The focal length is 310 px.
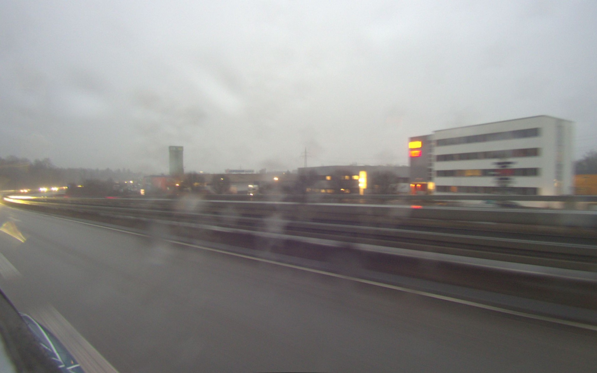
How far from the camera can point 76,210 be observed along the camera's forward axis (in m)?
18.9

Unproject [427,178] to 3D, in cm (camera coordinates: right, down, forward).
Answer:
(3274, -166, 7582)

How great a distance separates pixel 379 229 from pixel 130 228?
1032 cm

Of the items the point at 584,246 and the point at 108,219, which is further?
the point at 108,219

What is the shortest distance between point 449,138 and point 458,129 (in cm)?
257

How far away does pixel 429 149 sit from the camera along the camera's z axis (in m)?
75.1

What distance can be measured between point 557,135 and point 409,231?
218ft

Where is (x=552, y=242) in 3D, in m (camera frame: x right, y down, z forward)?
(3.78, 0.81, 4.53)

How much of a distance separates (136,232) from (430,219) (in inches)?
416

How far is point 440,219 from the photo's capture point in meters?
5.59

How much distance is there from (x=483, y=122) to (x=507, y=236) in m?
65.2

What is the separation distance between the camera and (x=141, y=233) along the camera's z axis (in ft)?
36.8

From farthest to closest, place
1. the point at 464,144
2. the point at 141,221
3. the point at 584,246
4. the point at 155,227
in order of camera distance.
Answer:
1. the point at 464,144
2. the point at 141,221
3. the point at 155,227
4. the point at 584,246

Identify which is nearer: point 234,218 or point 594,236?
point 594,236

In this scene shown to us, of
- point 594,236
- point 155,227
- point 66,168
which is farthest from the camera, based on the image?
point 66,168

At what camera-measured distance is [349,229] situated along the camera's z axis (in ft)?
20.7

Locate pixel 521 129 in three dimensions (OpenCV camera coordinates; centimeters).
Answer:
(4021, -954, 5468)

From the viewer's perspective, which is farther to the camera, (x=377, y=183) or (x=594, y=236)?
(x=377, y=183)

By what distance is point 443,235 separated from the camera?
16.8 feet

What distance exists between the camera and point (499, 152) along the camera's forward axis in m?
57.8

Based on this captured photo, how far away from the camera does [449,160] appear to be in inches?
2616

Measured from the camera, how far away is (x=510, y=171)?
41.0m

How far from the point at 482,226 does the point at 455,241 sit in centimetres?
64
